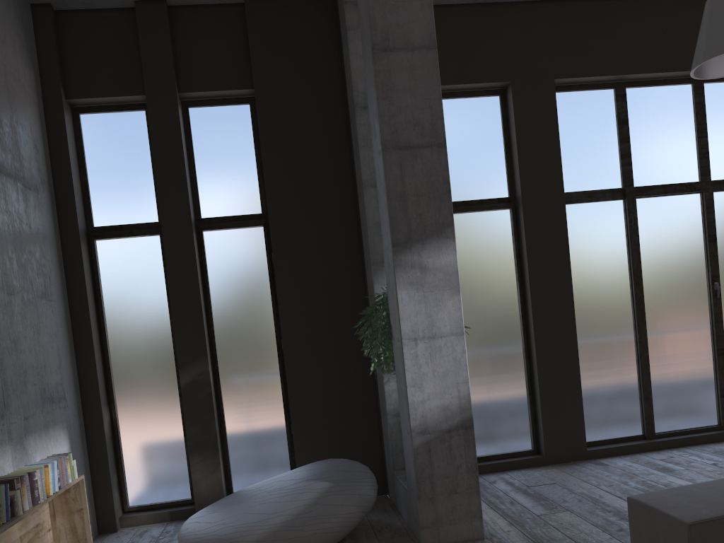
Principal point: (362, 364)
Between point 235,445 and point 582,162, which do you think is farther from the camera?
point 582,162

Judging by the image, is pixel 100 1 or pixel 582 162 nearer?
pixel 100 1

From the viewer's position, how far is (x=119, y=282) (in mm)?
6368

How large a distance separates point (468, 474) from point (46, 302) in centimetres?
390

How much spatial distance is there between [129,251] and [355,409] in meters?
2.83

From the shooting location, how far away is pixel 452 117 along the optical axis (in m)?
6.93

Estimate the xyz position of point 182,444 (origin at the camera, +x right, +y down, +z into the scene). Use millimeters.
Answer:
(-1882, 834, 6510)

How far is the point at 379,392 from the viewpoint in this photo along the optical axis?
20.4ft

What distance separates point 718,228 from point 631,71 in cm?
211

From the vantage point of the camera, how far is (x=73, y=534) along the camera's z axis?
5.00 metres

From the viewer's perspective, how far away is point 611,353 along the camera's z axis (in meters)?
7.27

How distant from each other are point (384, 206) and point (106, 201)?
320 cm

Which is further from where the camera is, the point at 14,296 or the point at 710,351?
the point at 710,351

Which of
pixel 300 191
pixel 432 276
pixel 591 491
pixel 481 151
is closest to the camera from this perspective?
pixel 432 276

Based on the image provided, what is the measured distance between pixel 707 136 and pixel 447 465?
214 inches

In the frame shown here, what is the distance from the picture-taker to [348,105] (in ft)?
20.1

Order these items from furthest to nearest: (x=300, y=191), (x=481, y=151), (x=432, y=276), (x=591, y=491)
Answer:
(x=481, y=151) → (x=300, y=191) → (x=591, y=491) → (x=432, y=276)

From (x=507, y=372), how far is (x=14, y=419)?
495 cm

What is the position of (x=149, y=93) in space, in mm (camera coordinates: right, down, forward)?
(-2067, -2639, 6033)

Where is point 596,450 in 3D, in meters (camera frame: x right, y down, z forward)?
(2.67, 0.98, 7.07)

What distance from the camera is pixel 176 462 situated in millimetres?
6506

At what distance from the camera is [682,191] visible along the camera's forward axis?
285 inches

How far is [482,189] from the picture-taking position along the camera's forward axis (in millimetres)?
7002
